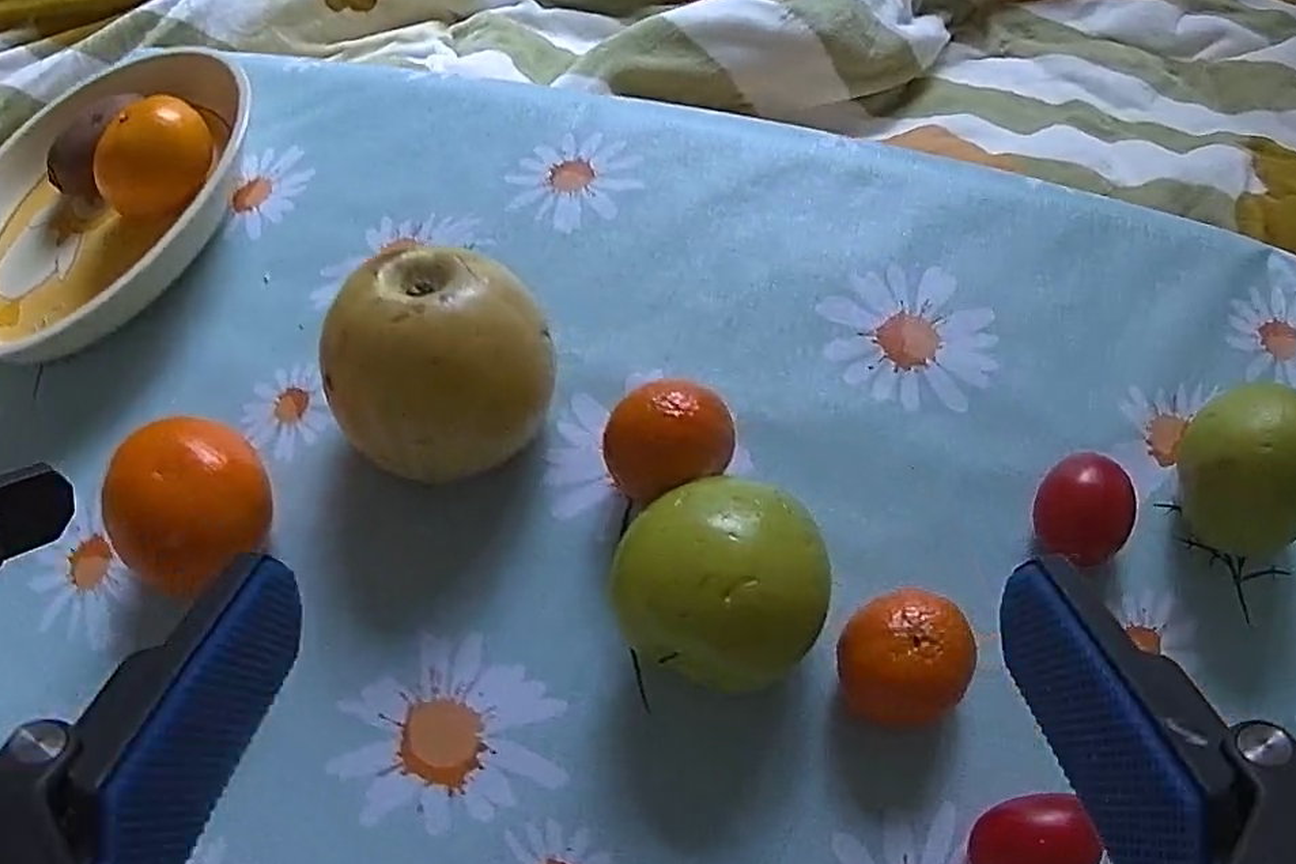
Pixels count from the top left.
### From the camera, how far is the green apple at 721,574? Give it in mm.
Depth: 182 mm.

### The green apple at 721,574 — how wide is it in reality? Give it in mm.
Roughly 53 mm.

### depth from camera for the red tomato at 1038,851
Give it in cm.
I'd say 15.4 cm.

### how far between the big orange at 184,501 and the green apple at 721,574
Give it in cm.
Roughly 15.5 cm in a straight line.

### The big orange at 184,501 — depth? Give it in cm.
Its depth is about 21.4 cm.

